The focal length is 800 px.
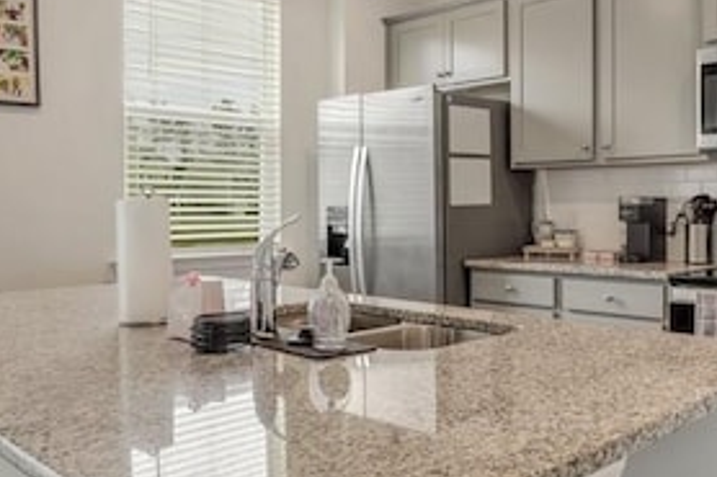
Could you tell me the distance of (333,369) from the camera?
143 centimetres

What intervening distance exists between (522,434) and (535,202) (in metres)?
3.39

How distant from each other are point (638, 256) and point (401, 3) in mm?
2199

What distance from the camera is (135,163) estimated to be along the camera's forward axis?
3.96 metres

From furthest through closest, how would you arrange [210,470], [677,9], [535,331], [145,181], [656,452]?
[145,181]
[677,9]
[535,331]
[656,452]
[210,470]

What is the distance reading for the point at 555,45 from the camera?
379 cm

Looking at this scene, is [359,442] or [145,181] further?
[145,181]

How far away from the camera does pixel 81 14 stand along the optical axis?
3772mm

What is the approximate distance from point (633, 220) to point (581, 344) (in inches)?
87.7

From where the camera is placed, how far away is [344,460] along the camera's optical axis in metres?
0.91

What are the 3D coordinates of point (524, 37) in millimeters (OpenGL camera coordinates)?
(848, 1014, -3940)

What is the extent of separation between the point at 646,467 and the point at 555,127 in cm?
281

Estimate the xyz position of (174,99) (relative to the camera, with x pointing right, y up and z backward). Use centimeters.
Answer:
(-89, 69, -409)

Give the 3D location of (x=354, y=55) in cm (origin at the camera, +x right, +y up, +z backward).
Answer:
(0, 105, -457)

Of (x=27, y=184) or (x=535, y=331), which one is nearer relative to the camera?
(x=535, y=331)

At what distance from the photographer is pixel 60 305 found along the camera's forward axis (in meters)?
2.33

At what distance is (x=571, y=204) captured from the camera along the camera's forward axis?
4078 millimetres

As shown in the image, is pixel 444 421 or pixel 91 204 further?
pixel 91 204

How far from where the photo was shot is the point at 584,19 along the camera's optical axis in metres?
3.66

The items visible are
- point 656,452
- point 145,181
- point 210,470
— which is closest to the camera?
point 210,470

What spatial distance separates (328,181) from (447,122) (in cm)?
85

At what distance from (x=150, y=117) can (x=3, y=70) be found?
68cm

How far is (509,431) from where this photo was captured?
0.98m
